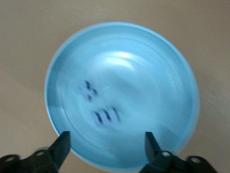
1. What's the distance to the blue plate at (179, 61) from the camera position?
0.159 m.
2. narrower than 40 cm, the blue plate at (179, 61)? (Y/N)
Y.
